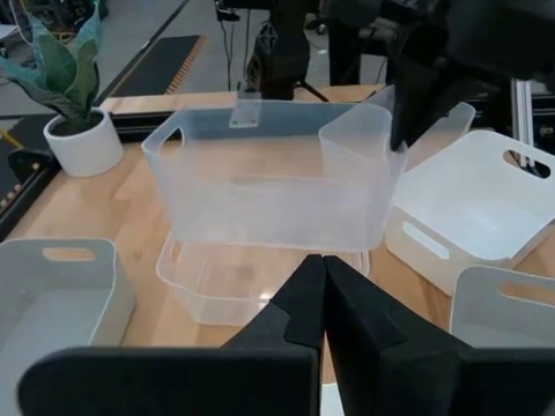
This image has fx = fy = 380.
Okay, the spot at (84, 117) versus the spot at (43, 113): which one's closer to the camera? spot at (84, 117)
What is the Euclidean distance between the spot at (84, 117) and the spot at (353, 377)? [mm] Leave out the unit. 624
Compared with the spot at (465, 215), is the spot at (406, 131) closer to the camera? Yes.
Quick one: depth of the spot at (353, 377)? [mm] Leave out the unit. 74
Along the viewing direction, how far away is the spot at (480, 172)? [mm] Leave out the unit. 472
